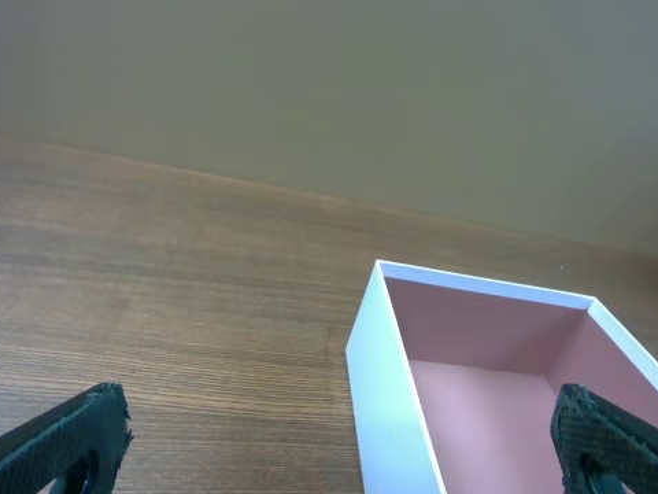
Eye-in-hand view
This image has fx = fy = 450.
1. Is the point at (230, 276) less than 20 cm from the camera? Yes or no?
no
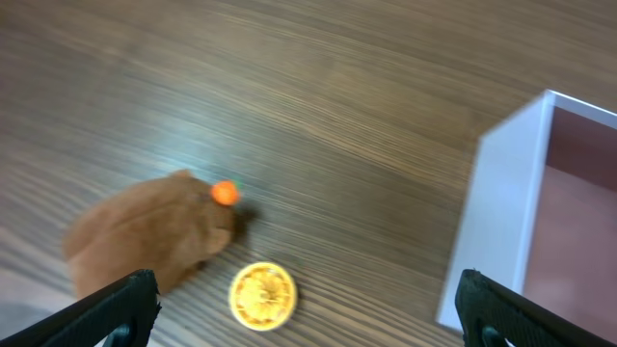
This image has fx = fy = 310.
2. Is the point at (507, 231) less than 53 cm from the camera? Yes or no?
yes
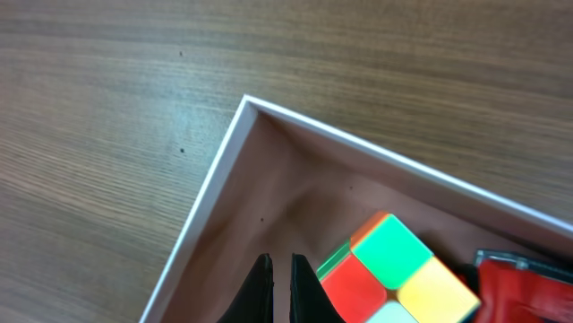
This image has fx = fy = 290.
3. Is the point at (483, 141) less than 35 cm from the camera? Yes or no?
yes
